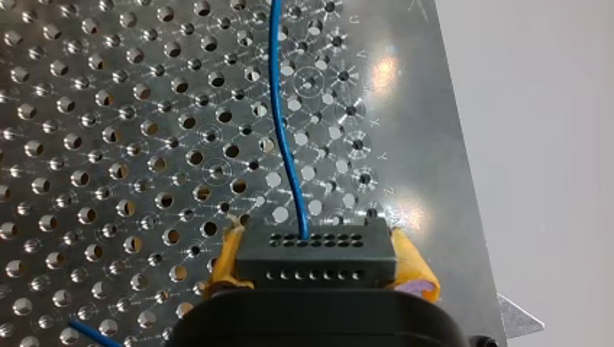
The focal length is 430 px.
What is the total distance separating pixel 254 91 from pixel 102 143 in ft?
0.280

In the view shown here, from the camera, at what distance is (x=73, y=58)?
0.234 m

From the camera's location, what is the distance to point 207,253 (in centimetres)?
23.5

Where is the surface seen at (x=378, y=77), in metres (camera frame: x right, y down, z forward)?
(0.040, -0.062, 0.249)

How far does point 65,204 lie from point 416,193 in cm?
19.0

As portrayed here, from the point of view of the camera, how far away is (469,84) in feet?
0.862

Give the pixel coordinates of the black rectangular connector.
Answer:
(314, 255)

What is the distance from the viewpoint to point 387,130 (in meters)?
0.248

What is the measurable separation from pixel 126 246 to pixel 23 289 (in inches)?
2.19

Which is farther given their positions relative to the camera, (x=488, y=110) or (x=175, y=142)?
(x=488, y=110)

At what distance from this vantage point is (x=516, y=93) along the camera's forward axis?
0.266 meters

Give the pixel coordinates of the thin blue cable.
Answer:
(278, 109)

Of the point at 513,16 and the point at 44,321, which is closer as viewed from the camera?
the point at 44,321

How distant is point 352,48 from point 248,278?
0.601 ft

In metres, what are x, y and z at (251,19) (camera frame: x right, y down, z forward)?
(-0.032, -0.093, 0.244)

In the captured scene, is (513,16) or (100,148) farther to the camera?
(513,16)

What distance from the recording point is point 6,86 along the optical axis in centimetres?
23.0

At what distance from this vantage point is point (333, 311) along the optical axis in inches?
2.92

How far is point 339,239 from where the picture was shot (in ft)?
0.349
